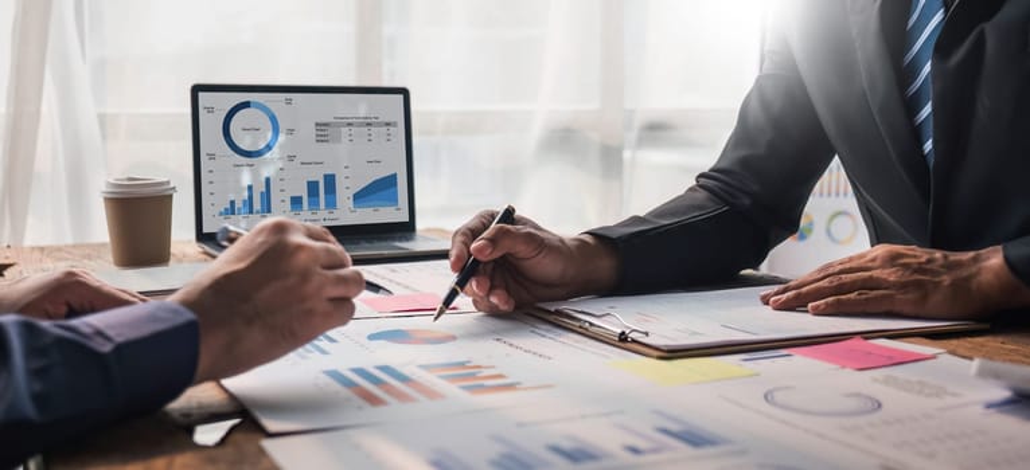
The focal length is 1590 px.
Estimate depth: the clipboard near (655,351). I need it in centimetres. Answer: roughly 104.9 cm
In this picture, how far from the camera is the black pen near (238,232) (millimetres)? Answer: roughly 1055 mm
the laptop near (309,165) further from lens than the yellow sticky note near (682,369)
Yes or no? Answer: yes
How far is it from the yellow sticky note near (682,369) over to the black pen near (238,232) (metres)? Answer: roughly 0.305 m
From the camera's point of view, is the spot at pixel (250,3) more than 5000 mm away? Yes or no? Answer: no
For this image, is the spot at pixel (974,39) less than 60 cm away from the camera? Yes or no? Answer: no
